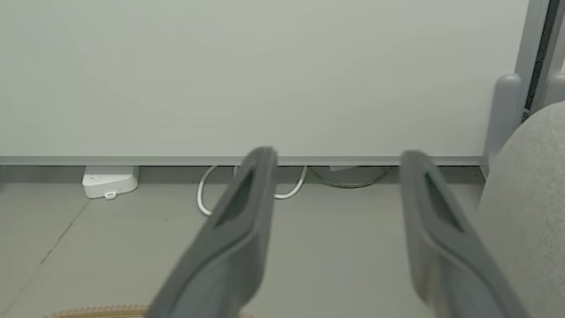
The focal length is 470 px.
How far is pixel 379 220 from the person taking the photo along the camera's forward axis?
80.5 cm

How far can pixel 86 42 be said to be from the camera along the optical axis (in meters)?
0.750

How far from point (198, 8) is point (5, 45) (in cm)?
32.4

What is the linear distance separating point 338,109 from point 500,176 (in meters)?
0.343

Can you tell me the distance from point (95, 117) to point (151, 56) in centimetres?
16.8

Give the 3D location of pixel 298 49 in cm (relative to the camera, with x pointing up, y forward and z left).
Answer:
(16.7, 70.7, -2.3)

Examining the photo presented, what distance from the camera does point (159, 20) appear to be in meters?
0.711

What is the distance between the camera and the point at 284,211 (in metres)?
0.844

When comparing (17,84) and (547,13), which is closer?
(547,13)

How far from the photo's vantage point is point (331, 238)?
2.570 feet

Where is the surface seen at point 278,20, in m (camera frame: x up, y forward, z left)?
(0.203, 0.684, 0.007)

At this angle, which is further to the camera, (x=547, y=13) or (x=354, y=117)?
(x=354, y=117)

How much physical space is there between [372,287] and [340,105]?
0.289 metres

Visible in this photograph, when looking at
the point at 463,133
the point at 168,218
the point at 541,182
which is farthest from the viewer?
the point at 168,218

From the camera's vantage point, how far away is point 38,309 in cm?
72.5

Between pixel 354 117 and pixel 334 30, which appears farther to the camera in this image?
pixel 354 117

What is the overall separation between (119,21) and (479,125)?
58.9 cm

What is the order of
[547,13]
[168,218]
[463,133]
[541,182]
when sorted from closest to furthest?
[541,182] → [547,13] → [463,133] → [168,218]

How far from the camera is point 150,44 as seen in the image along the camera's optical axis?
73.7cm

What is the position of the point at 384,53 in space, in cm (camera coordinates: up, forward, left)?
(16.1, 69.2, -15.3)

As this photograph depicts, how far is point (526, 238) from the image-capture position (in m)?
0.373

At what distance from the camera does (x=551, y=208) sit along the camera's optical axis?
13.93 inches

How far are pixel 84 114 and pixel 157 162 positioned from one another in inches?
5.66
